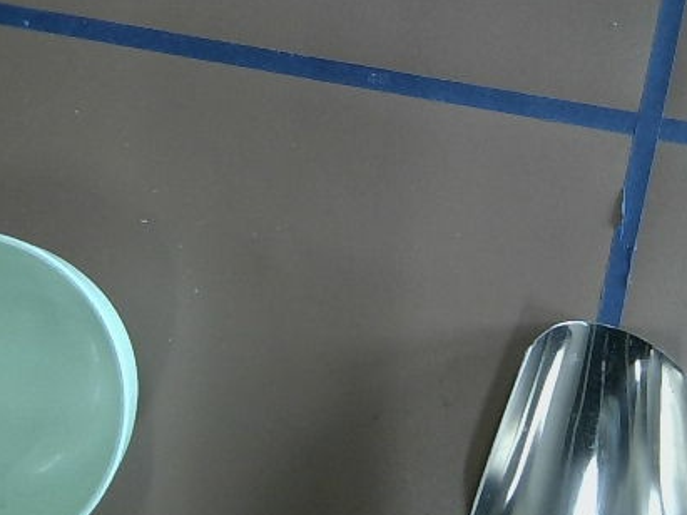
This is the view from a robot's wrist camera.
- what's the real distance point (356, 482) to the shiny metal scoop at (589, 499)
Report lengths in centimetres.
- approx. 10.2 cm
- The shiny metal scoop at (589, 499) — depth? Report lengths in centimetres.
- approx. 31.9 cm
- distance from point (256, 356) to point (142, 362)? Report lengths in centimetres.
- approx. 5.4 cm
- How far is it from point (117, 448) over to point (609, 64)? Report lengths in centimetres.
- approx. 26.7 cm
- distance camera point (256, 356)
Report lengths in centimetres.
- approx. 35.9 cm
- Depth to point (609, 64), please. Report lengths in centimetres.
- approx. 33.3 cm
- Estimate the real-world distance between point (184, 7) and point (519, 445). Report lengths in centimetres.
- approx. 24.5 cm
